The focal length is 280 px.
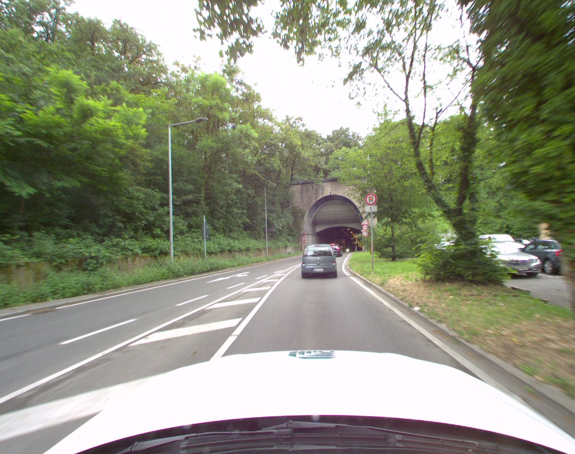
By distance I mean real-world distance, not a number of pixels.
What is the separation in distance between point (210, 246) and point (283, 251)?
66.1 ft

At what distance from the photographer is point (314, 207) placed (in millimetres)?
53278

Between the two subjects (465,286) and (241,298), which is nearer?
(465,286)

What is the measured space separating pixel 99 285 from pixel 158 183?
10.6m

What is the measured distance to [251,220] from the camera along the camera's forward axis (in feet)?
120

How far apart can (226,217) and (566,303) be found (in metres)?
24.7

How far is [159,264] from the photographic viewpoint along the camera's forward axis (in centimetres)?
1536

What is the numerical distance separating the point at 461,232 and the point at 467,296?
6.85 ft

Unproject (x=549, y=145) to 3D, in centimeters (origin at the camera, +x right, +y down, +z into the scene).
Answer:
(292, -90, 300)

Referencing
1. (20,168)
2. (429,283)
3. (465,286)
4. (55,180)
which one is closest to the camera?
(465,286)

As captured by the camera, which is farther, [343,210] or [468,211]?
[343,210]

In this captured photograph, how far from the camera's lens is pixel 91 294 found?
33.8ft

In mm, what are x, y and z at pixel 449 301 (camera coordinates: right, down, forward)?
(3541, 1603, 5847)

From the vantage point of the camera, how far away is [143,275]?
513 inches

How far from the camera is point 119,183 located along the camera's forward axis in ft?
45.4

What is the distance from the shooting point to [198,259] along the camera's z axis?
62.9 feet

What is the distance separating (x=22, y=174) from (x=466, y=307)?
14719 millimetres

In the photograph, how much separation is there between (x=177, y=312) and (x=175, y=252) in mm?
10654

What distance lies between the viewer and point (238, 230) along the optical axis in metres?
29.3

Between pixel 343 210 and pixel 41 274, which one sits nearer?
pixel 41 274

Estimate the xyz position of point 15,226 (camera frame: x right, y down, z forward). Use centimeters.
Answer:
(-983, 3, 1110)

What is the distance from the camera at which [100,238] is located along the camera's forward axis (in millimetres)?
14535

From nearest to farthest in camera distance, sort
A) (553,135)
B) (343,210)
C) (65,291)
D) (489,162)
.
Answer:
(553,135) → (489,162) → (65,291) → (343,210)
